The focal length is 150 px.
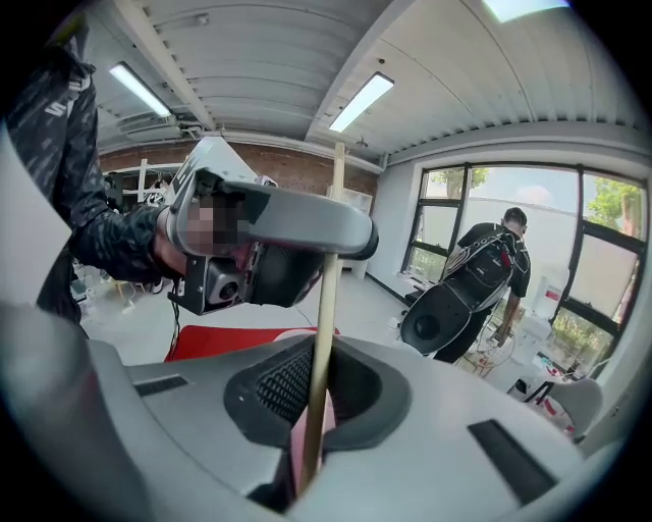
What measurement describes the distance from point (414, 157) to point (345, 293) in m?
2.94

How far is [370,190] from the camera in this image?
11.981ft

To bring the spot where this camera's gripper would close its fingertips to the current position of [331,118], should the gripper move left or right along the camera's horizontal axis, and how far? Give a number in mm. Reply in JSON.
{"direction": "right", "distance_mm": 129}

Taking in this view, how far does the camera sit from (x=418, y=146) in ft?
7.34

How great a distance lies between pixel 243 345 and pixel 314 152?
337.9 cm

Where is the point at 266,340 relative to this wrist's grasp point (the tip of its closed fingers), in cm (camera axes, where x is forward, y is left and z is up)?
(38.8, 20.0, -23.7)

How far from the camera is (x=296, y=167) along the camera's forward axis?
9.877 ft

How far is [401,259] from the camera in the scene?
305.0 centimetres

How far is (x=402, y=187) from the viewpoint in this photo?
2822mm

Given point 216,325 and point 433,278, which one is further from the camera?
point 433,278

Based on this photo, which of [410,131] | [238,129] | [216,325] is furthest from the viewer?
[238,129]

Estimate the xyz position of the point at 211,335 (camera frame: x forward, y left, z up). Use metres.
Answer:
(0.440, 0.400, -0.273)

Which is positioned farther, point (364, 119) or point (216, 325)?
point (364, 119)

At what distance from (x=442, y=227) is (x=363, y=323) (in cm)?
217.2

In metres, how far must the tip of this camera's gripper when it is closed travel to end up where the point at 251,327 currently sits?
1.83

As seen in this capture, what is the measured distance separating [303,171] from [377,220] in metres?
2.05

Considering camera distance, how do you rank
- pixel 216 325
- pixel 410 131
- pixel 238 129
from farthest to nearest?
pixel 238 129, pixel 410 131, pixel 216 325

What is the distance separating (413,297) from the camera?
1.89 meters

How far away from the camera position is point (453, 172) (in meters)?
2.01

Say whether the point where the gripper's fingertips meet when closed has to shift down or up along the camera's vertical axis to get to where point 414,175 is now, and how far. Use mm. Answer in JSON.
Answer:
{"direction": "up", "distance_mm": 1684}

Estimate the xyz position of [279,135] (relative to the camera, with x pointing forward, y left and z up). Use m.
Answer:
(2.773, 0.979, 2.712)

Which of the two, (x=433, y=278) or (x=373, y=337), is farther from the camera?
(x=433, y=278)

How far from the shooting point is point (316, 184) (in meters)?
3.24

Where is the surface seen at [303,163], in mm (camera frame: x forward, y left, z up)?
(3020, 462, 2066)

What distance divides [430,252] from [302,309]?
253.3 cm

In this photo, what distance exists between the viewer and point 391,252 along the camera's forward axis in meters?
3.10

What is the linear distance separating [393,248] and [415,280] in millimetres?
790
